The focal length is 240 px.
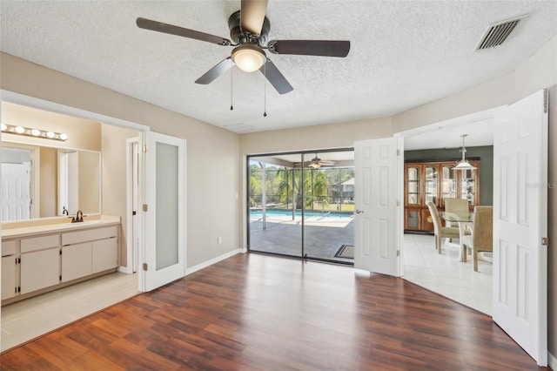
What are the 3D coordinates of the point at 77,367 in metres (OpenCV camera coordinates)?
(-1.59, 1.43, 1.93)

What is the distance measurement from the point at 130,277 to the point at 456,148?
8.24 m

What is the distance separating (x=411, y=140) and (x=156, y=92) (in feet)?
18.1

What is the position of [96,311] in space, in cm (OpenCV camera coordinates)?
(-207, 143, 277)

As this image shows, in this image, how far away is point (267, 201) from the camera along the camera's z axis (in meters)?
6.26

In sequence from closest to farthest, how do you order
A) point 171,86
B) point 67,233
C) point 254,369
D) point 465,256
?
1. point 254,369
2. point 171,86
3. point 67,233
4. point 465,256

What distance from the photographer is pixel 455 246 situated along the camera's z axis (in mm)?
5477

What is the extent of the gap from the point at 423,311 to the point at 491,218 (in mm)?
2250

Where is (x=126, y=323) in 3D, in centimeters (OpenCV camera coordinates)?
(-158, 143, 253)

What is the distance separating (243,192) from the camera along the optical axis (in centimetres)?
528

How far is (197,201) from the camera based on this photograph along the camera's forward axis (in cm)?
418

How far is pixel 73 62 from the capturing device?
7.44 ft

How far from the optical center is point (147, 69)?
239 cm

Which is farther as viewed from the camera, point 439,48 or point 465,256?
point 465,256

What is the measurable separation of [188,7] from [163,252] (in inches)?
123

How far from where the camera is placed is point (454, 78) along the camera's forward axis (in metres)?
2.56

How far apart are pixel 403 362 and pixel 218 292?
2.24 meters

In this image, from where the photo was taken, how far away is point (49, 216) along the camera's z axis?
3654mm

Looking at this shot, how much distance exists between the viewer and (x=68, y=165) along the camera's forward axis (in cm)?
390

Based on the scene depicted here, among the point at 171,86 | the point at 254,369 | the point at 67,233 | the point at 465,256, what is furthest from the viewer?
the point at 465,256

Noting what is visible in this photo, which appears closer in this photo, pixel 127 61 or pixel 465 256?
pixel 127 61

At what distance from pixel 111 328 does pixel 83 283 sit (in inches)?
63.7

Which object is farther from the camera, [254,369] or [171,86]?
[171,86]
